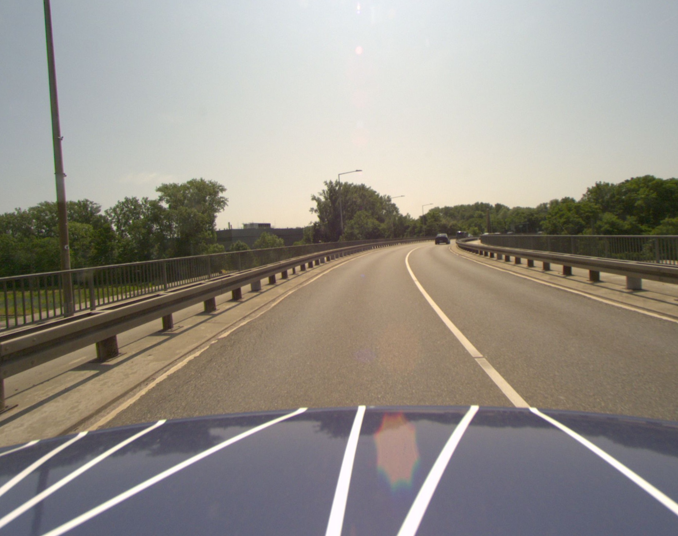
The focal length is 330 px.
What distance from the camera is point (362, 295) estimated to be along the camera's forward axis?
9.39m

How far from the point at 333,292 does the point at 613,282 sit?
308 inches

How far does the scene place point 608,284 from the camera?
27.7 ft

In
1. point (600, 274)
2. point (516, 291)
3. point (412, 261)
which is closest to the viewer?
point (600, 274)

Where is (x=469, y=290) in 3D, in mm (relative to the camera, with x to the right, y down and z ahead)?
(3723, 635, 9304)

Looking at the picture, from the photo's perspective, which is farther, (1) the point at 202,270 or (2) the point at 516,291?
(1) the point at 202,270

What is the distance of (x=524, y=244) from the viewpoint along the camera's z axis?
1983cm

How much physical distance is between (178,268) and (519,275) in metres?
11.4

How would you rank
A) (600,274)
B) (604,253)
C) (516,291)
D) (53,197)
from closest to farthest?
(53,197) → (600,274) → (516,291) → (604,253)

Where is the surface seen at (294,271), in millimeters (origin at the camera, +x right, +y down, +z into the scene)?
(-1715, 123, 13626)

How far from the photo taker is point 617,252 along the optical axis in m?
11.2

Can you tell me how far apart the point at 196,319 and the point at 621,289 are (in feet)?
32.6

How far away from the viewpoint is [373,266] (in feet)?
58.4

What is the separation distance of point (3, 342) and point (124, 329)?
368 cm

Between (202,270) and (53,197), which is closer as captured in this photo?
(53,197)

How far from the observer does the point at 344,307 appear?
25.9ft

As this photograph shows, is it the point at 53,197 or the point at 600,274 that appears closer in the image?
the point at 53,197

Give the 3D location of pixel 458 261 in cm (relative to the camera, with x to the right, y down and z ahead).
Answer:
(705, -38, 1909)

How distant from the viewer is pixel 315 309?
794 centimetres

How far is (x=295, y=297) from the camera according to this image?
9.50 metres

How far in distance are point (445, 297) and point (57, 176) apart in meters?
9.12

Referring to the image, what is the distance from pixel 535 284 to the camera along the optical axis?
9.85m

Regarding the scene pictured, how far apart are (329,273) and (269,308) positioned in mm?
6881
